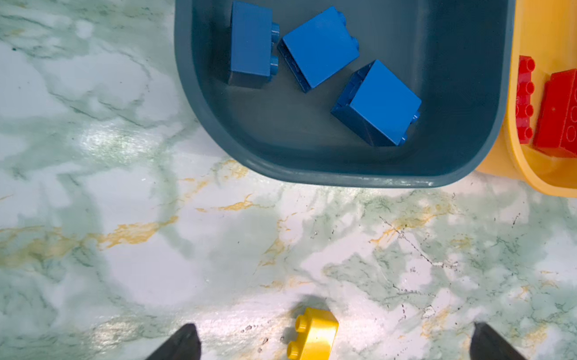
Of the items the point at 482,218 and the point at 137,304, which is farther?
the point at 482,218

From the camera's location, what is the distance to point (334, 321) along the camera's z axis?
193mm

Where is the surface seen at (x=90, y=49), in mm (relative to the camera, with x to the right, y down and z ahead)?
(-100, -63, 167)

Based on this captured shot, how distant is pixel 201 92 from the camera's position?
0.116 meters

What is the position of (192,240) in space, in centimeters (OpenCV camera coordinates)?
(-5.4, 3.3, 18.5)

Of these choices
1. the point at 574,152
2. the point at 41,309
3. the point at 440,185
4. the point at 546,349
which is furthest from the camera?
the point at 546,349

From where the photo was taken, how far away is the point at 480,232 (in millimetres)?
234

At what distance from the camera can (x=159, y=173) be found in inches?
7.03

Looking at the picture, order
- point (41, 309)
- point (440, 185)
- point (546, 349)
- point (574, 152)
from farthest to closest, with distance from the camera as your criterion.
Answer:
point (546, 349), point (574, 152), point (41, 309), point (440, 185)

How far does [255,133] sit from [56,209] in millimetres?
105

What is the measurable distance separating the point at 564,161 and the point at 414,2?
0.195m

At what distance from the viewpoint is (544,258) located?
253 mm

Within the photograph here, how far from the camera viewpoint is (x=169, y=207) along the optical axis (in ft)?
0.594

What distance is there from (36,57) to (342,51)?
15.7cm

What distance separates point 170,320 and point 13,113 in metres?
0.126

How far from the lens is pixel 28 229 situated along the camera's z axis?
0.168 meters

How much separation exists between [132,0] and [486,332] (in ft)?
0.694

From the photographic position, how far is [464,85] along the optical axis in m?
0.172

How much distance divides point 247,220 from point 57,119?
0.107 m

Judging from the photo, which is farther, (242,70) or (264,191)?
(264,191)

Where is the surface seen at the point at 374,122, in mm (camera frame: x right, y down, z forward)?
(51, -32, 169)

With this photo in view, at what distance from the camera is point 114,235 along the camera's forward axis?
0.176 meters

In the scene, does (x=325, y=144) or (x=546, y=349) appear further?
(x=546, y=349)
